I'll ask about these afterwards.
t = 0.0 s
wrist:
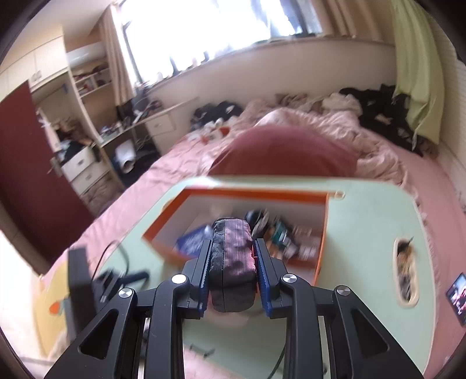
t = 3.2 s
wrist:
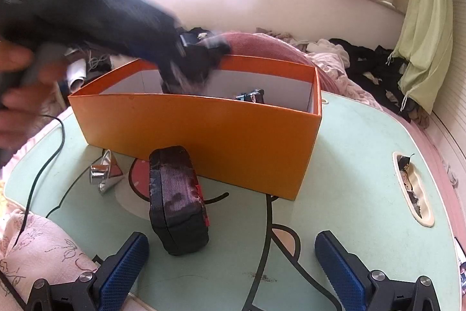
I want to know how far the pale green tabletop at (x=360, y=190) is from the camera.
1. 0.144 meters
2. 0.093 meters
1
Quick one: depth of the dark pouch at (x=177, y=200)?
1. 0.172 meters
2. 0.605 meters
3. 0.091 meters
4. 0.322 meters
3
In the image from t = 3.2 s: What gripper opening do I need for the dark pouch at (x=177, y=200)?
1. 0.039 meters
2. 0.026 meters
2
